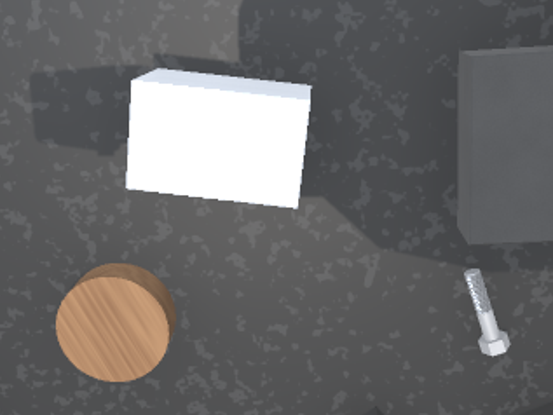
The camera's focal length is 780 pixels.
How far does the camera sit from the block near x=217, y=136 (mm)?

Estimated at 320 millimetres.

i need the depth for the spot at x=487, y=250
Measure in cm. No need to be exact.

About 39 centimetres from the camera.

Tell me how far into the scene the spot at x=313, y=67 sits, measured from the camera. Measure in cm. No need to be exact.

Approximately 37 centimetres.

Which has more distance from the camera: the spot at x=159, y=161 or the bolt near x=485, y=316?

The bolt near x=485, y=316 is deeper.

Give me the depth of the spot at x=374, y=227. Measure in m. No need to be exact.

I'd estimate 0.39 metres.

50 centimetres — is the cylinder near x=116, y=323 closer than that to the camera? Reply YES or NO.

YES

